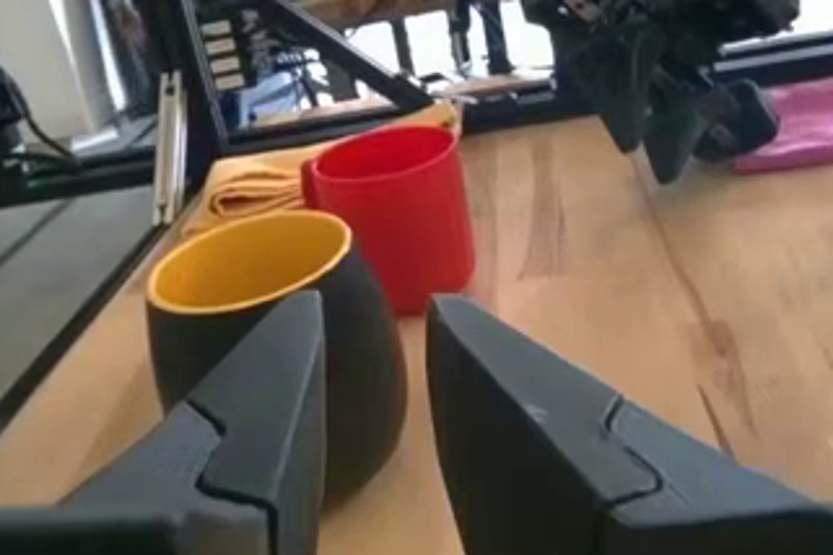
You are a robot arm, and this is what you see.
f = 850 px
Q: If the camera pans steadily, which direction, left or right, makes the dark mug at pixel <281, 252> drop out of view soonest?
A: right
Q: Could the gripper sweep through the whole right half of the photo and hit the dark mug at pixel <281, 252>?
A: no
